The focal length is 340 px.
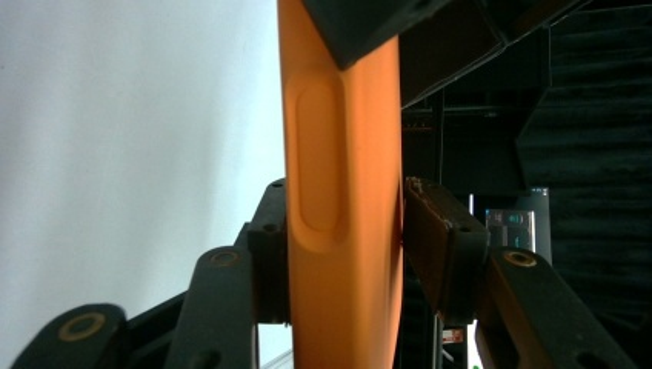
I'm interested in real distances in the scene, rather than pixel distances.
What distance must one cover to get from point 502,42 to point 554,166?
230.3 cm

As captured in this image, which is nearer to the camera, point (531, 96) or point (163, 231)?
point (163, 231)

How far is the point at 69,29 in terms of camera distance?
12.6 centimetres

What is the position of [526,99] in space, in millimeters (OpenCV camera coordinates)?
(1029, -433, 1697)

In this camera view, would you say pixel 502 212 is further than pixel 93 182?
Yes

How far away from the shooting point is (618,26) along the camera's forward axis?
80.09 inches

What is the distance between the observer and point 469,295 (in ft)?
0.224

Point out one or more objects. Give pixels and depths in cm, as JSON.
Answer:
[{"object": "case", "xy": [346, 216], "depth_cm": 4.0}]

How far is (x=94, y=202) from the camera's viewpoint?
136 mm

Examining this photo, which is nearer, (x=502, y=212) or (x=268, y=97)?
(x=268, y=97)

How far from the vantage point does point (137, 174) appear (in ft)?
0.507

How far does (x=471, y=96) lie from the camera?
187.9cm

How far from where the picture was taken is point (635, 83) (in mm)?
1973

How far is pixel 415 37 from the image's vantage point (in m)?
0.111

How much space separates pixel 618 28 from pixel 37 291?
9.420ft

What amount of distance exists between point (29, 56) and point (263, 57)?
162 millimetres

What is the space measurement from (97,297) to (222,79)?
0.138 meters

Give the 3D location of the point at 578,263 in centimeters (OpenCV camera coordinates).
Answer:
(146.2, 46.1, 191.1)
